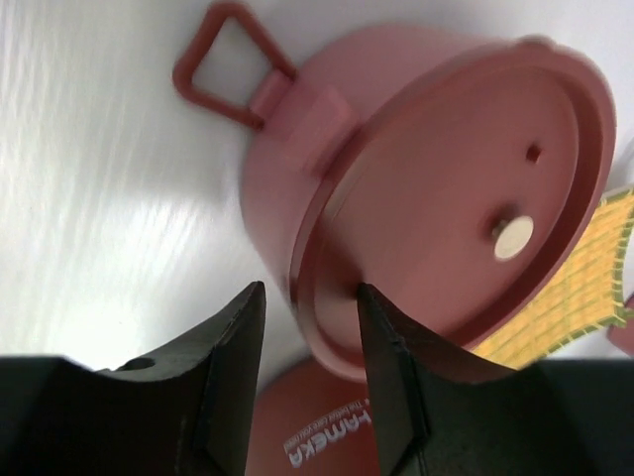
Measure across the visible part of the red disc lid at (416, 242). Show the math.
Real span ≈ 13.7 cm
Endpoints: (312, 347), (592, 67)
Span in pixels = sqrt((592 - 312)^2 + (347 - 67)^2) = 396 px
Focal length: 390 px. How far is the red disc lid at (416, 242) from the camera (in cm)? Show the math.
Distance from the camera = focal length * real span / span in pixels = 390 * 13.7 / 396 = 13.5 cm
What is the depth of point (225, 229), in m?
0.180
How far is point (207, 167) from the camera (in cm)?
16.1
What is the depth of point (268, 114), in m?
0.155
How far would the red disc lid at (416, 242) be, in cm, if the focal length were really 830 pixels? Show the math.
Distance from the camera = focal length * real span / span in pixels = 830 * 13.7 / 396 = 28.7 cm
